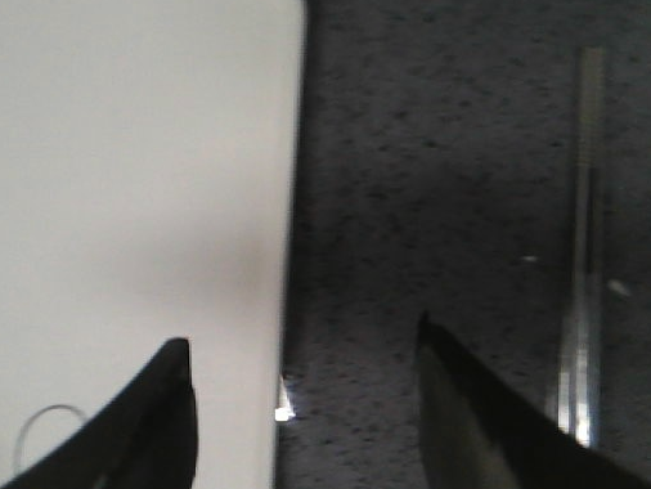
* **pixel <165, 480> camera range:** 3.5 in
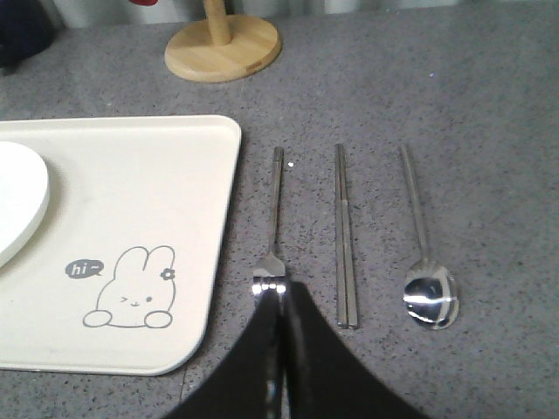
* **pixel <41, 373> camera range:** 11.8 in
